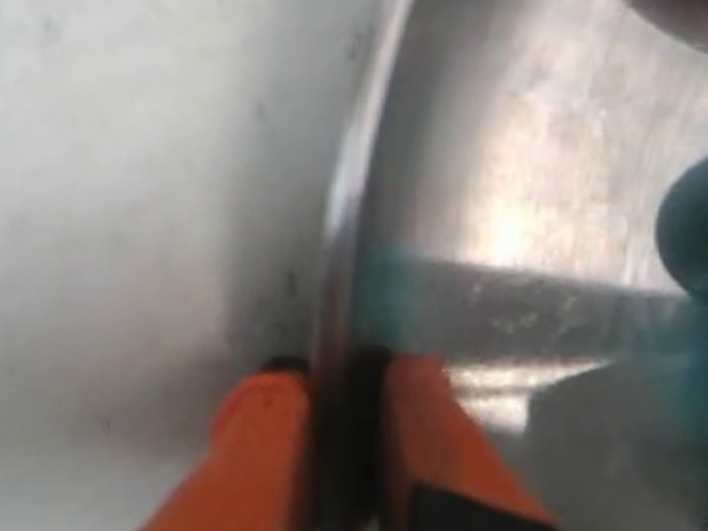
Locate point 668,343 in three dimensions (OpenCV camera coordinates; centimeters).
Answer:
(4.3, 1.0, 13.4)

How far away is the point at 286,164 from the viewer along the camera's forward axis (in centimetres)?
11.0

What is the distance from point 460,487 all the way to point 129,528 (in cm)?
4.8

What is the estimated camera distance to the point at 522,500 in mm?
87

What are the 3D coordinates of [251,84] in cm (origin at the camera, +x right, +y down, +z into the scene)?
(-1.1, -2.0, 10.6)

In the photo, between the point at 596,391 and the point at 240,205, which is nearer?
the point at 240,205

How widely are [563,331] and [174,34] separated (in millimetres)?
63

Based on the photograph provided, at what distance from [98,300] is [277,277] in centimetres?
2.1

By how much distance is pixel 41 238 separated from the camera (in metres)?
0.103

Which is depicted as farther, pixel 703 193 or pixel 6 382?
pixel 703 193

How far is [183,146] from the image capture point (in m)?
0.106

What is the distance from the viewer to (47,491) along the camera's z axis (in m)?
0.114

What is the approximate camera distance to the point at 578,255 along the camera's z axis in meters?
0.125

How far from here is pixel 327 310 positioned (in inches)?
4.44

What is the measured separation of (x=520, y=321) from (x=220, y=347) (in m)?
0.038

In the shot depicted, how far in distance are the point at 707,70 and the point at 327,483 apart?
7.0 cm

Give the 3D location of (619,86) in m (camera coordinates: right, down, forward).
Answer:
(0.033, -0.022, 0.119)

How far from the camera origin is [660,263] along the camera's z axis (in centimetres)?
12.9

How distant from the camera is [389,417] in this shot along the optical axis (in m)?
0.107

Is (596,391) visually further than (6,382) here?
Yes

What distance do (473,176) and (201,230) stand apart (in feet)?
0.110
